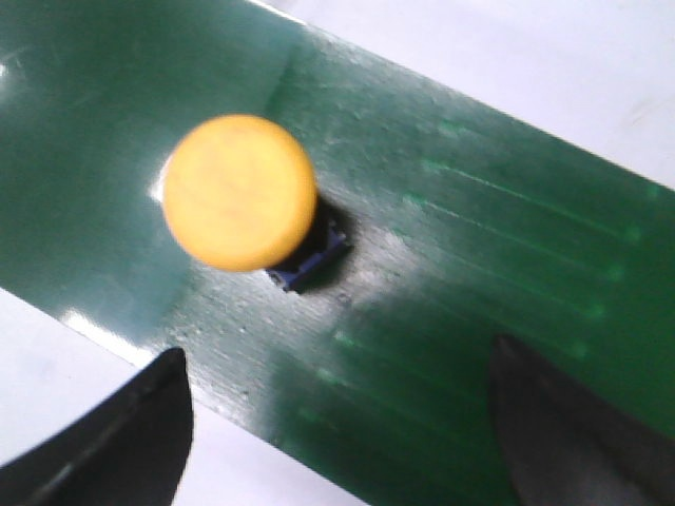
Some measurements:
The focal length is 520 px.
(1) How far is the spot at [158, 64] away from the spot at [476, 436], in inches? Round it.
Solution: 7
(2) Please report the distance between the lens and the spot at [359, 376]. I need it in inches. Round it.
Solution: 7
(3) Does the spot at [406, 240] fall at a range of less than 20 in from the camera? Return a boolean.
Solution: True
(4) Of the spot at [404, 62] and the spot at [476, 436], is the latter farther from the camera? Return a boolean.
Solution: False
(5) In terms of distance to the camera, which is greater: the spot at [159, 377] or the spot at [447, 124]?
Solution: spot at [447, 124]
(6) depth from camera for the spot at [158, 64]
I need it in inches. Round it.
Solution: 8
